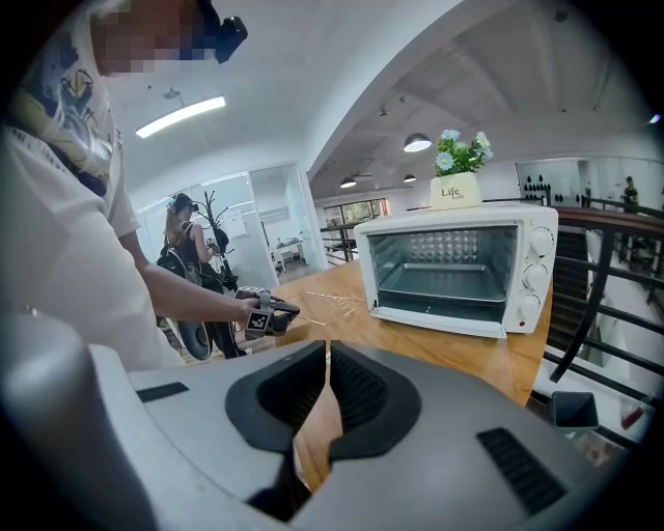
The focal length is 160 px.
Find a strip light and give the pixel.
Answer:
[180,116]

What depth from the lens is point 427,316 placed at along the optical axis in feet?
1.12

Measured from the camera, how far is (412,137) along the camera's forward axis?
2.13 meters

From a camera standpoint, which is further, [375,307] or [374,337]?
[375,307]

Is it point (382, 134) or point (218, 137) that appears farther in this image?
point (382, 134)

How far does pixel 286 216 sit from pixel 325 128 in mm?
2357

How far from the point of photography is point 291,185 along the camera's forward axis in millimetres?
3126

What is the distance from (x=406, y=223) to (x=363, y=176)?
5.73 metres

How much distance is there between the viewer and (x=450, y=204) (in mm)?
289

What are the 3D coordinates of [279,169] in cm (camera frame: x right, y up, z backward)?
(-99.2, 182.0, -267.7)

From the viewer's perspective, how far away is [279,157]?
249.9 cm

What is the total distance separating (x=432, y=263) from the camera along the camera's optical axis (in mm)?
498

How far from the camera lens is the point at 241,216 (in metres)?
2.53

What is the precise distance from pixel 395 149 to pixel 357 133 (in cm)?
153.8

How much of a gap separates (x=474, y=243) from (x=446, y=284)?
19.3 cm

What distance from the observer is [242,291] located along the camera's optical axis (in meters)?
0.41

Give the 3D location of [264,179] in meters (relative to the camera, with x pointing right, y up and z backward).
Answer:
(-1.378, 1.726, -2.855)

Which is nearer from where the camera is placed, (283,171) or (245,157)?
(245,157)

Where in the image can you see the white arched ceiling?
(341, 74)
